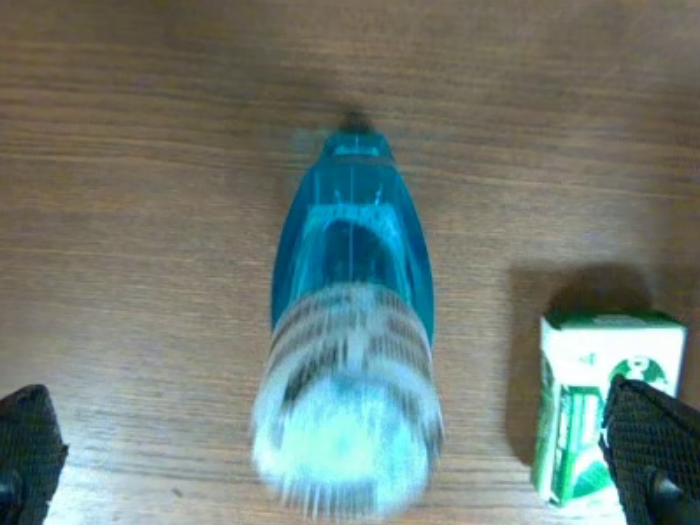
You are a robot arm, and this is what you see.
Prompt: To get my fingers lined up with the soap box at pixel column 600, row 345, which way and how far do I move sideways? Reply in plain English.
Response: Seen from the wrist camera, the soap box at pixel column 600, row 345 is offset from the fingertips by 112 mm to the right.

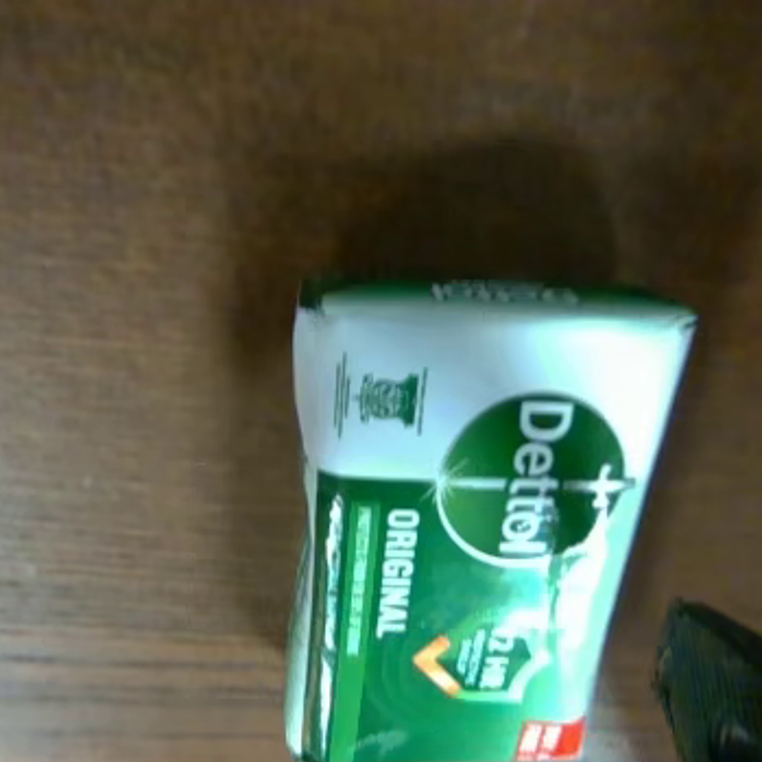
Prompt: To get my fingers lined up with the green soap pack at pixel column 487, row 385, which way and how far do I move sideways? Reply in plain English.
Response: Seen from the wrist camera, the green soap pack at pixel column 487, row 385 is offset from the fingertips by 23 mm to the right.

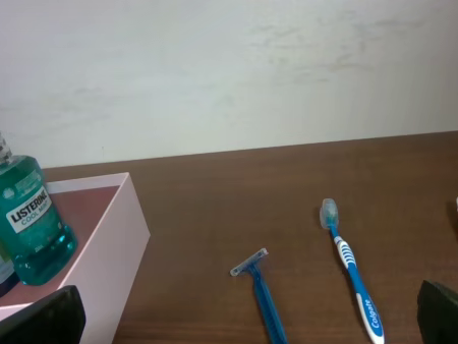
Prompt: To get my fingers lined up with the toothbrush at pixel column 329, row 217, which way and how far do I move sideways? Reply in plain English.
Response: Seen from the wrist camera, the toothbrush at pixel column 329, row 217 is offset from the fingertips by 101 mm to the right.

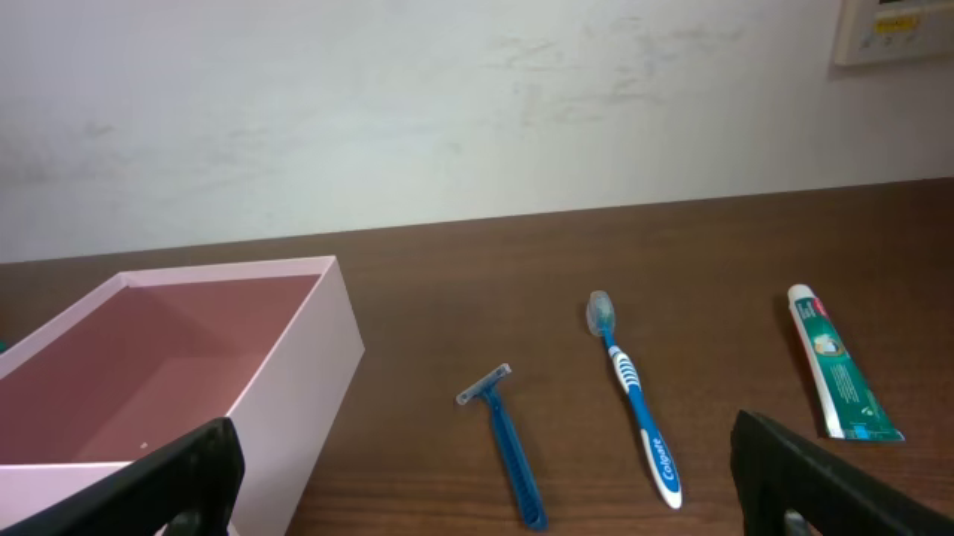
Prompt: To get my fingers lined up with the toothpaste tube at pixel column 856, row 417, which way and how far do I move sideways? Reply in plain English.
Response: Seen from the wrist camera, the toothpaste tube at pixel column 856, row 417 is offset from the fingertips by 220 mm to the right.

